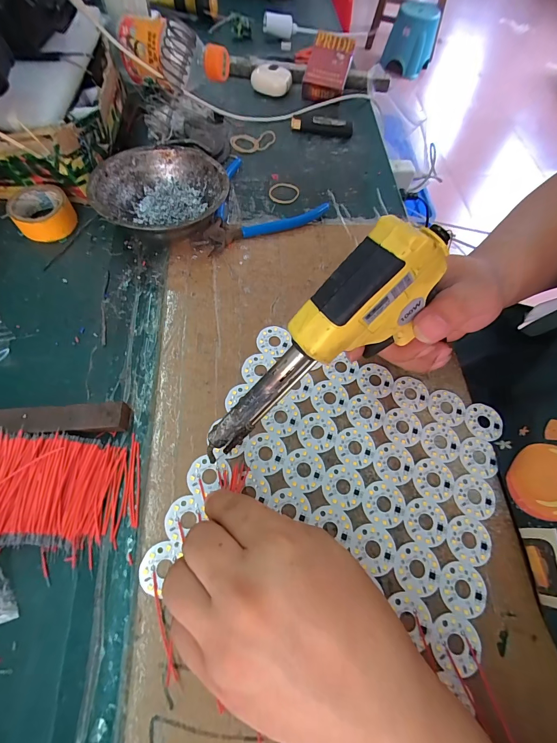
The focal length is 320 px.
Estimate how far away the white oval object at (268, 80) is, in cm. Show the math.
Edge pixels: (250, 80), (292, 80)
Physical size ≈ 5.9 cm
Size in pixels = 292 - 250 = 42 px
Distance from the camera = focal length × physical size / size in pixels = 320 × 5.9 / 42 = 45.0 cm
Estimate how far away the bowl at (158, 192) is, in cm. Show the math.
Edge pixels: (86, 191), (230, 187)
Physical size ≈ 14.4 cm
Size in pixels = √((230 - 86)² + (191 - 187)²) = 144 px
Distance from the camera = focal length × physical size / size in pixels = 320 × 14.4 / 144 = 32.0 cm
